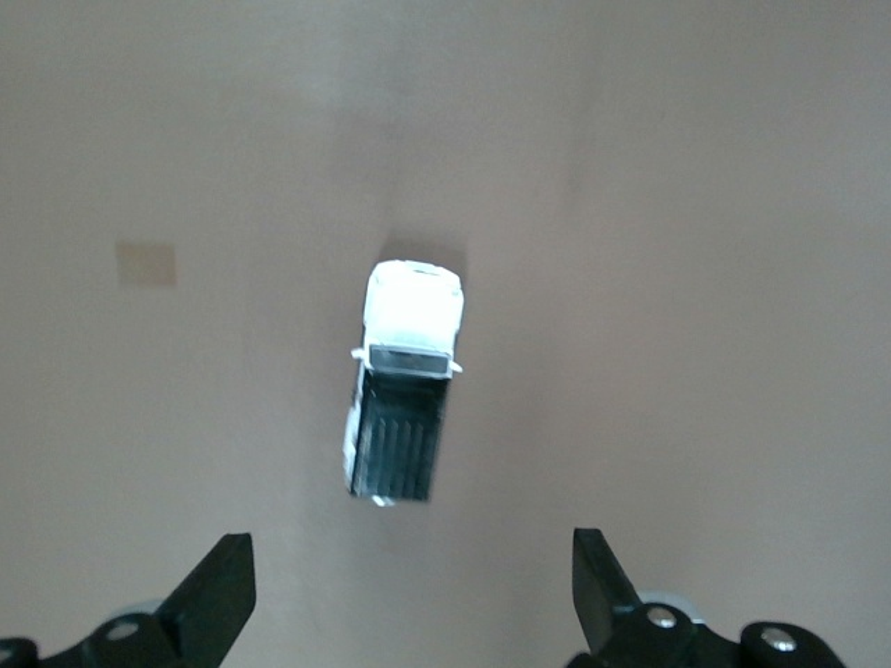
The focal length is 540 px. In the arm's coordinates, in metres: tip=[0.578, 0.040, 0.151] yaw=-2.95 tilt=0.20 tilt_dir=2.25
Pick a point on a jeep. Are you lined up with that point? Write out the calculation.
Jeep: at (403, 402)
Where the gripper would land: (407, 403)
Offset right in the image: about -0.002 m
Offset up in the image: about 0.000 m
Image right, in the arm's axes = (cos(yaw), sin(yaw)) = (cos(-2.95), sin(-2.95)) = (-0.982, -0.190)
Image up, in the arm's axes = (-sin(yaw), cos(yaw)) = (0.190, -0.982)
Move = offset right * image right + offset up * image up = -0.002 * (-0.982, -0.190) + 0.000 * (0.190, -0.982) = (0.002, 0.000) m
Target = tip + move = (0.578, 0.040) + (0.002, 0.000) = (0.580, 0.040) m
Length of the move = sqrt(0.002^2 + 0.000^2) = 0.002 m
Lined up (within 0.02 m)? 0.002 < 0.02, so yes
